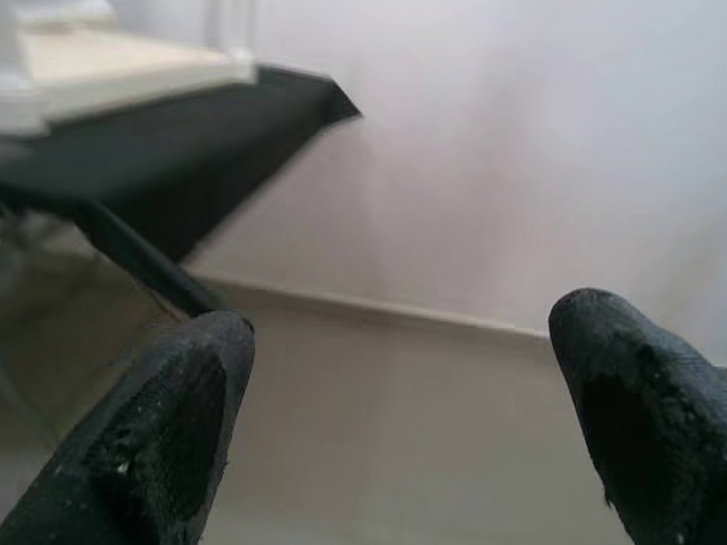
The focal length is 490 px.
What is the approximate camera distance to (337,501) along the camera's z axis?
0.90 m

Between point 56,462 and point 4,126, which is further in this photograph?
point 4,126

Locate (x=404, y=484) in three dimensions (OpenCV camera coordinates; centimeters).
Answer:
(7.8, 41.2, 94.4)

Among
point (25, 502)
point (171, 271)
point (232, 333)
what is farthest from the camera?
point (171, 271)

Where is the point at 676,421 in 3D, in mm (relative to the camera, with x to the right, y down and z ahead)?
(41, 19, 63)

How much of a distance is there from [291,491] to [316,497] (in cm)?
4.8

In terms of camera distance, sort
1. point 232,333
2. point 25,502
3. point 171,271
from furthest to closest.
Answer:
point 171,271
point 232,333
point 25,502

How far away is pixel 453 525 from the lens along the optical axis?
89.7cm

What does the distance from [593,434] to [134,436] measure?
2.84 inches

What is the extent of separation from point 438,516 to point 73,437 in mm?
965

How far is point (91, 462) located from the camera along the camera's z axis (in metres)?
0.06

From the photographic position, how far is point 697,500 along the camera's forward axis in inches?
2.39

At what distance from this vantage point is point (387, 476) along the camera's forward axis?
0.95 m

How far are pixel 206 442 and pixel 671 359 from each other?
0.07m

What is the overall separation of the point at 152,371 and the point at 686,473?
0.239 ft

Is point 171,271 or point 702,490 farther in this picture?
point 171,271

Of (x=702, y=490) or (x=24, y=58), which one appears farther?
(x=24, y=58)

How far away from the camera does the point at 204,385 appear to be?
7.4 cm

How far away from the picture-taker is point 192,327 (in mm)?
84

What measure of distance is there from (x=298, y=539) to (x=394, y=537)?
17.0cm

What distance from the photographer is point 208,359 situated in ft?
0.25

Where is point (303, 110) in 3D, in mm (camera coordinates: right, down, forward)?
(-104, -278, 830)

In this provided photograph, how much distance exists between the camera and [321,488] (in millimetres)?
912
